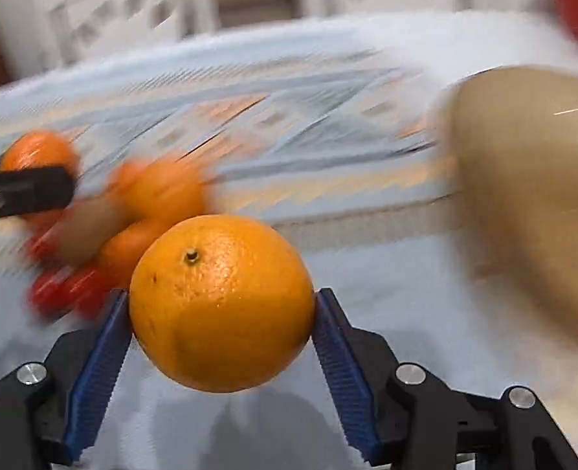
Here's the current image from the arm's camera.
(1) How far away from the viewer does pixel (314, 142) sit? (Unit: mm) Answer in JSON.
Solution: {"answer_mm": 334}
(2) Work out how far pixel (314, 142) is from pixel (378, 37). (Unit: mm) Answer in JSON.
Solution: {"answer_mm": 283}
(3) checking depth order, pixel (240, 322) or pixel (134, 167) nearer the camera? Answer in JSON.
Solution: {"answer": "pixel (240, 322)"}
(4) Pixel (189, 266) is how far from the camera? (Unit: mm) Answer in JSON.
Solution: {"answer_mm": 102}
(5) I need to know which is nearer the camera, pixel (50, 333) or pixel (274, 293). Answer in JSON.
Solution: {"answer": "pixel (274, 293)"}
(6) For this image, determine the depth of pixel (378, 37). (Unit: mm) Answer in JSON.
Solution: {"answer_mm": 507}
